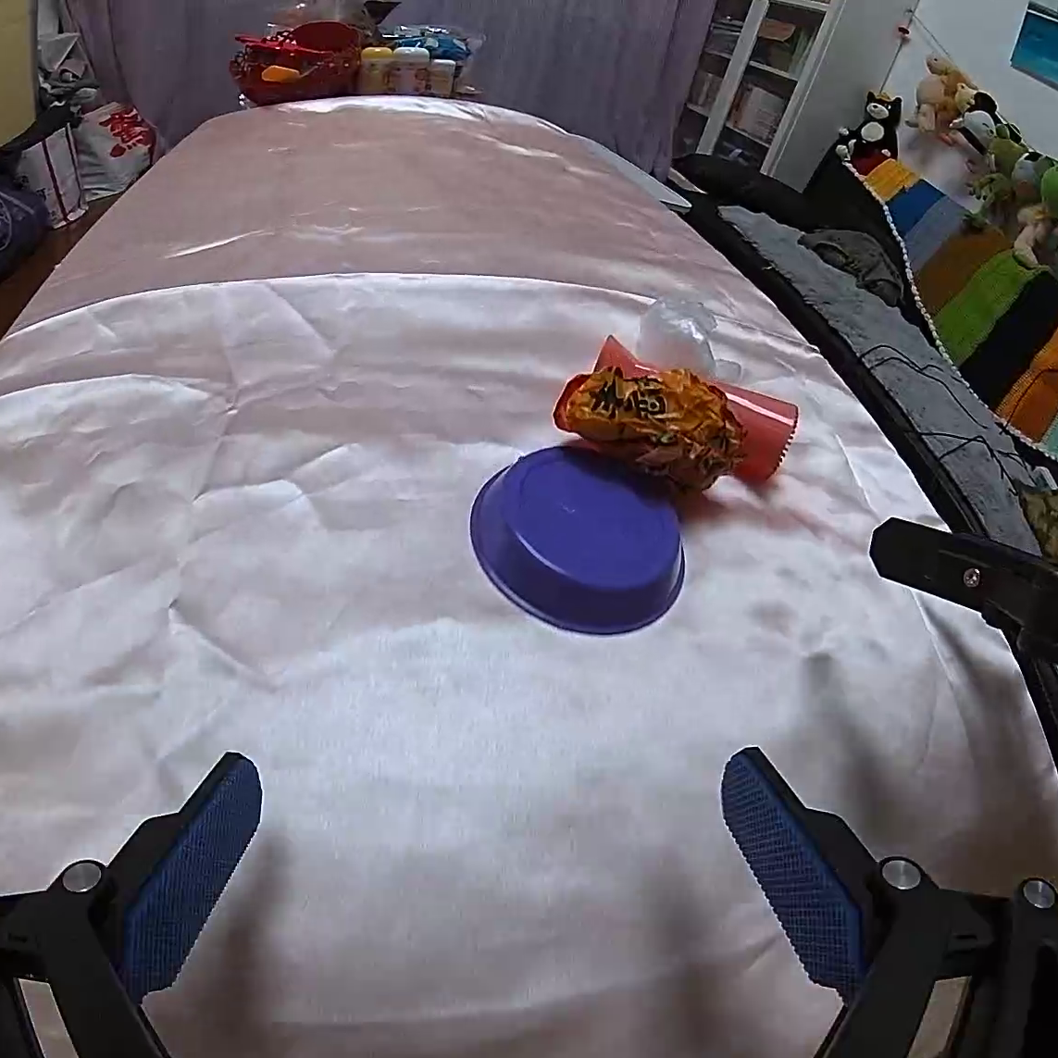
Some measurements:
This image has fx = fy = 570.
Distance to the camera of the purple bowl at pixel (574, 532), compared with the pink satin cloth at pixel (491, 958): farther.
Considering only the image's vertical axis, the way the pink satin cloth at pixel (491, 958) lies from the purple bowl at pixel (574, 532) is down.
